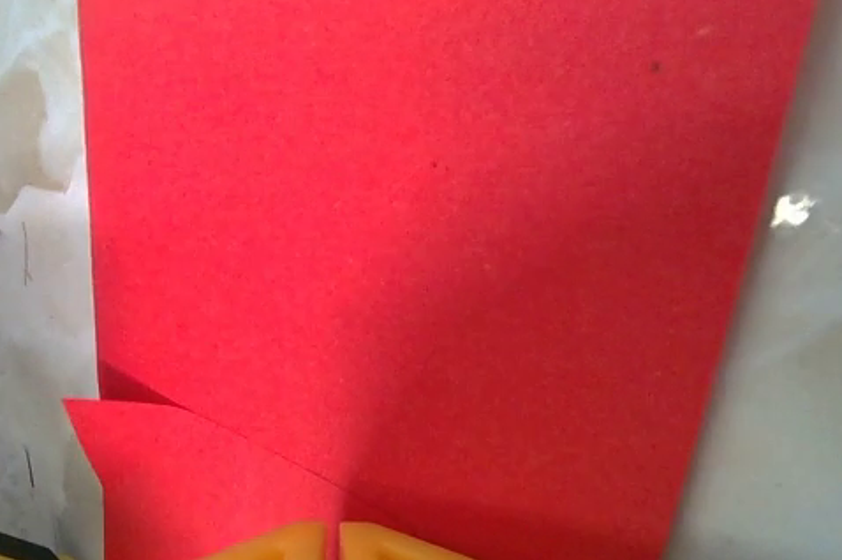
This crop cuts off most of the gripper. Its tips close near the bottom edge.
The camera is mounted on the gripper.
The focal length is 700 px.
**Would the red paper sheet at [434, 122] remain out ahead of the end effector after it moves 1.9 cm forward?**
No.

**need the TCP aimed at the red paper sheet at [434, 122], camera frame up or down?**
Up.

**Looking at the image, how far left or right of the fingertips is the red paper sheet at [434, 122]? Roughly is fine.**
Right: 1 cm.

